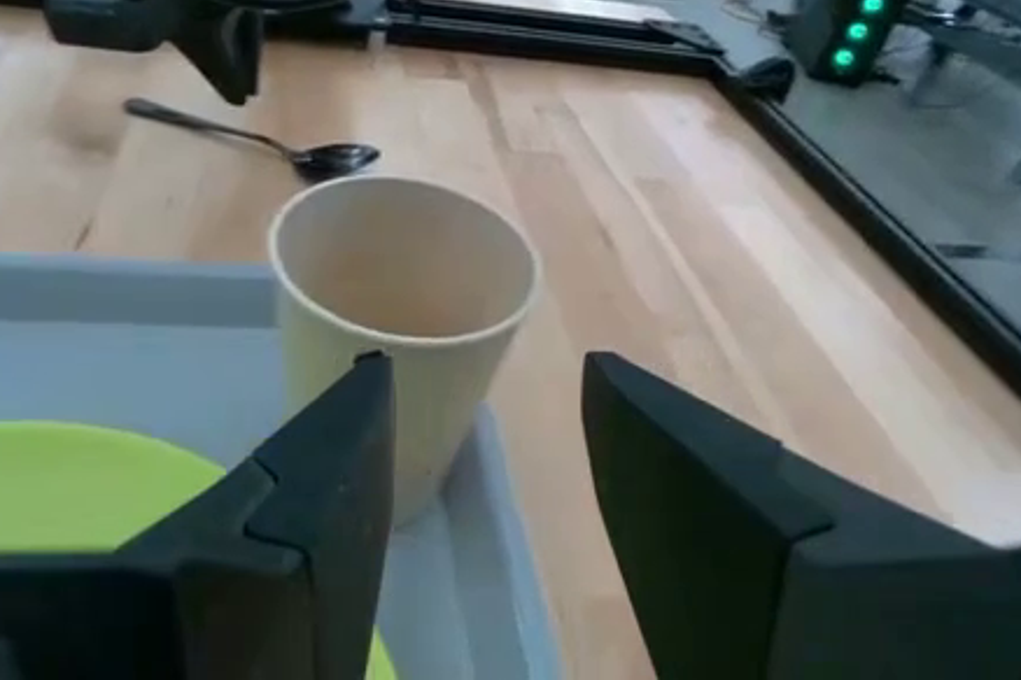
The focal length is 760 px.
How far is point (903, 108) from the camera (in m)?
3.184
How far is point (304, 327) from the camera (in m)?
0.213
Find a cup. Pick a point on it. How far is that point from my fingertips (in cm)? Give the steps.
Where the fingertips would meet: pixel (501, 390), depth ~ 10.9 cm
Cup: pixel (402, 317), depth ~ 28.0 cm
Ahead = object depth - fingertip depth = 28.0 - 10.9 = 17.1 cm
Right of the fingertips ~ -2.0 cm
Down from the fingertips ~ 0.2 cm
Straight-line distance = sqrt(ahead**2 + right**2 + down**2) = sqrt(17.1**2 + (-2.0)**2 + 0.2**2) = 17.2 cm
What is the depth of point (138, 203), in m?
0.406
